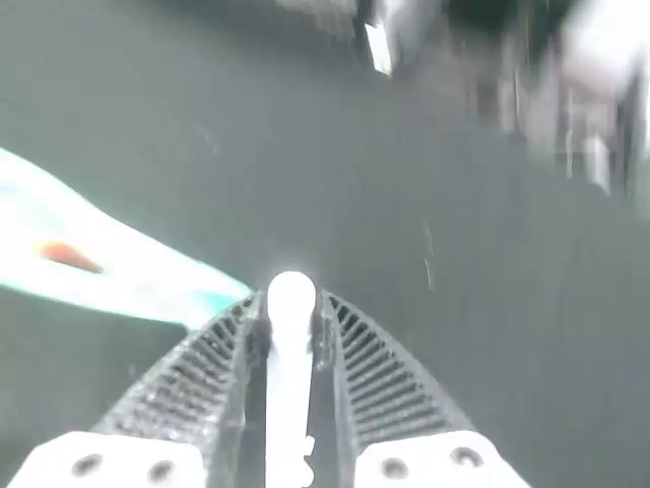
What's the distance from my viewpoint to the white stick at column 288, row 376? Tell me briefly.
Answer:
Estimated at 13.0 cm.
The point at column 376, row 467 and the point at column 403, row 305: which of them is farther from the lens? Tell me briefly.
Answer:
The point at column 403, row 305 is the farther one.
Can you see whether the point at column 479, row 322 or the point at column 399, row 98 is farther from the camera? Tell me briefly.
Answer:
the point at column 399, row 98
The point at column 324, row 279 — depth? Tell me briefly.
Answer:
I'd say 37.0 cm.
